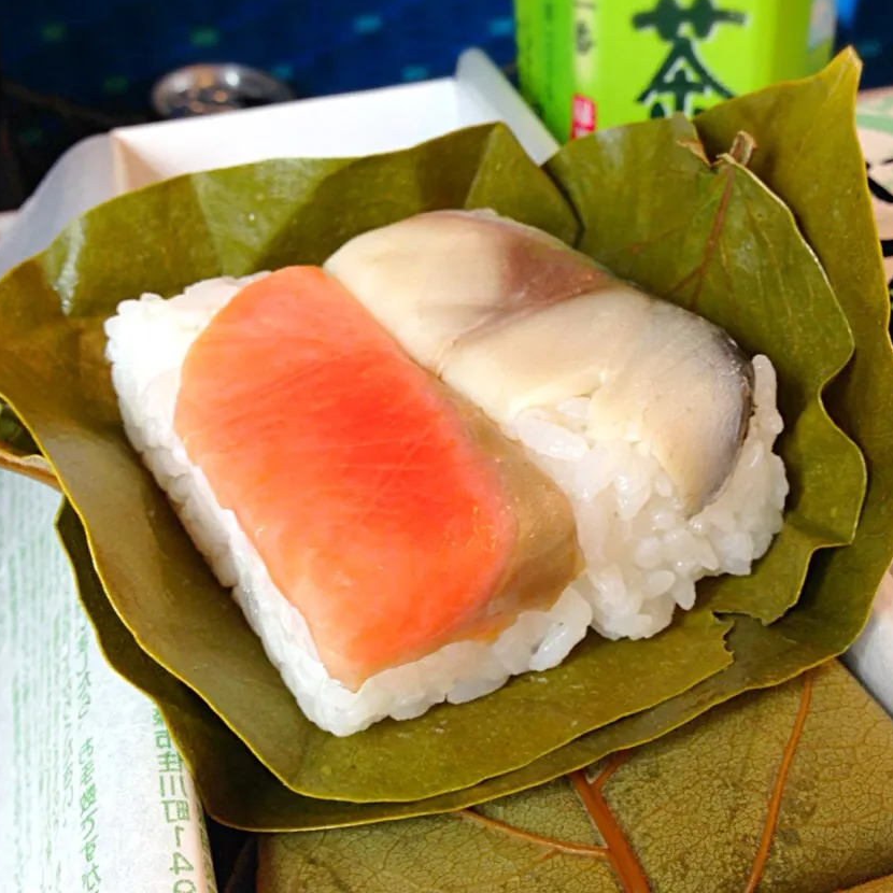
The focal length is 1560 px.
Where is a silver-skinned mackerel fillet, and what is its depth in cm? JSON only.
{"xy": [557, 337], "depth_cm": 16.6}
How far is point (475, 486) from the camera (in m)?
0.151
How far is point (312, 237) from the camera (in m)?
0.202
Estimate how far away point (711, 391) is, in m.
0.159
